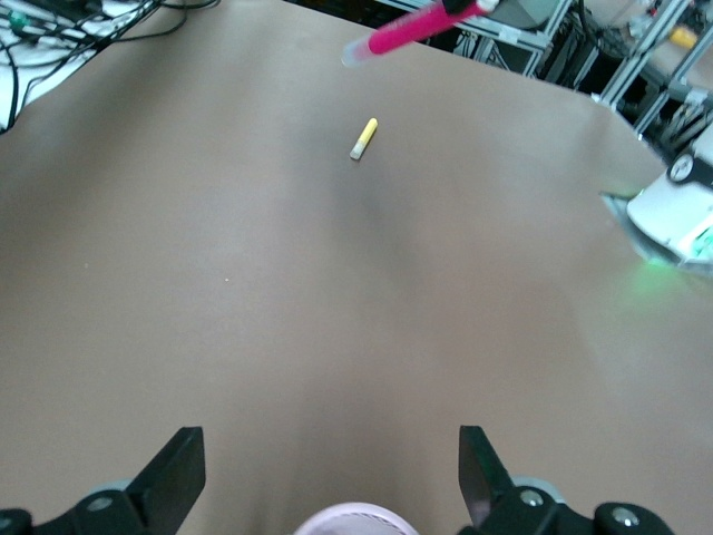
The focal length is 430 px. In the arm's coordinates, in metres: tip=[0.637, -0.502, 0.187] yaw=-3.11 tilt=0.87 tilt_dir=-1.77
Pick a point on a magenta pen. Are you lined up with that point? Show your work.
Magenta pen: pixel (431, 19)
Spot straight below the gripper: below the image
Offset right in the image: about 0.080 m
Offset up in the image: about 0.409 m
Image right, in the arm's axes = (cos(yaw), sin(yaw)) = (cos(-3.11), sin(-3.11)) = (-1.000, -0.032)
Image up, in the arm's axes = (-sin(yaw), cos(yaw)) = (0.032, -1.000)
Move = offset right * image right + offset up * image up = 0.080 * (-1.000, -0.032) + 0.409 * (0.032, -1.000) = (-0.067, -0.412) m
New position = tip + move = (0.637, -0.502) + (-0.067, -0.412) = (0.570, -0.914) m
Length of the move = sqrt((-0.067)^2 + (-0.412)^2) = 0.417 m
Lined up (within 0.02 m)? 0.417 >= 0.02, so no
